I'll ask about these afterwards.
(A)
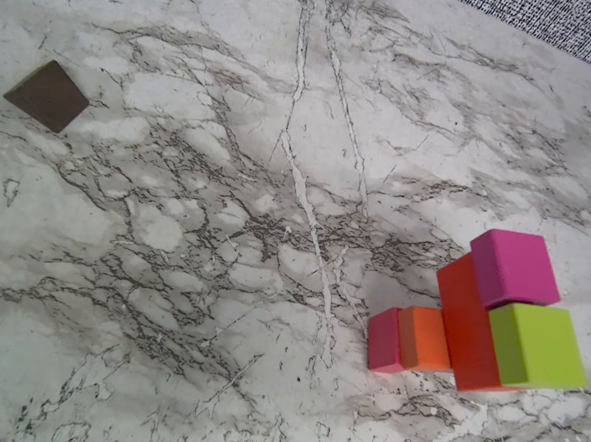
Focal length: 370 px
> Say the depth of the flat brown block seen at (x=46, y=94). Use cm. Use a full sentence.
The flat brown block seen at (x=46, y=94) appears at a camera distance of 21.7 centimetres.
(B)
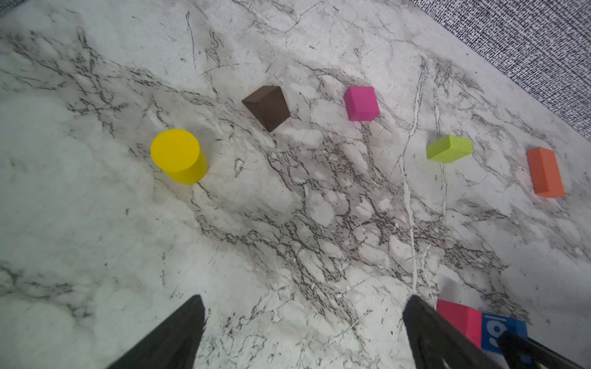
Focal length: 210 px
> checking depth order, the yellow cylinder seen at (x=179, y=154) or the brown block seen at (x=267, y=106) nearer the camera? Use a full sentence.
Looking at the yellow cylinder seen at (x=179, y=154) and the brown block seen at (x=267, y=106), the camera sits closer to the yellow cylinder.
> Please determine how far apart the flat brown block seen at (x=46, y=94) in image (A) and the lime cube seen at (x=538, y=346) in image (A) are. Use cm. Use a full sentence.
The vector from the flat brown block seen at (x=46, y=94) in image (A) to the lime cube seen at (x=538, y=346) in image (A) has a length of 27.9 centimetres.
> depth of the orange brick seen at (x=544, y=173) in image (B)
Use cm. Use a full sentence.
The orange brick seen at (x=544, y=173) in image (B) is at a depth of 26.8 centimetres.
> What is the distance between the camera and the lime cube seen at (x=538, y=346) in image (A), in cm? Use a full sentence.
The lime cube seen at (x=538, y=346) in image (A) lies at roughly 14.9 centimetres from the camera.
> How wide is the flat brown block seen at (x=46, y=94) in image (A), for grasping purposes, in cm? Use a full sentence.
In reality, the flat brown block seen at (x=46, y=94) in image (A) is 3.2 centimetres wide.
